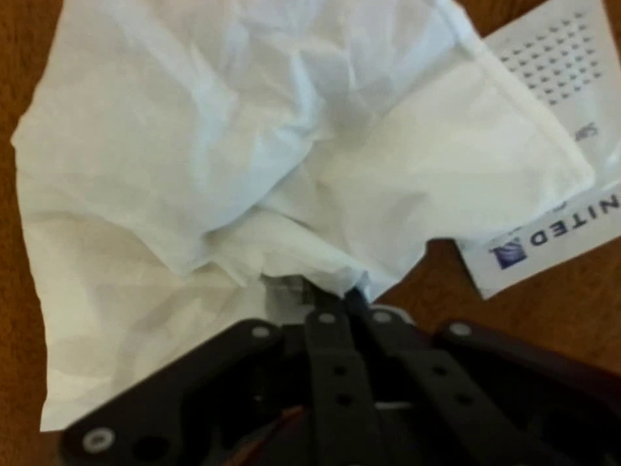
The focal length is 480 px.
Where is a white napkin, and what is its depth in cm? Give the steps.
Position in the image: (270, 136)
Edge pixels: (23, 228), (479, 39)
Span in the image = sqrt((479 - 23)^2 + (228 - 39)^2) = 494 px
True span ≈ 14.1 cm
Distance = focal length * true span / span in the image = 480 * 14.1 / 494 = 13.7 cm
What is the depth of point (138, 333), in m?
0.153
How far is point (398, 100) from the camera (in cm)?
13.2
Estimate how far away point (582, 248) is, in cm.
15.6
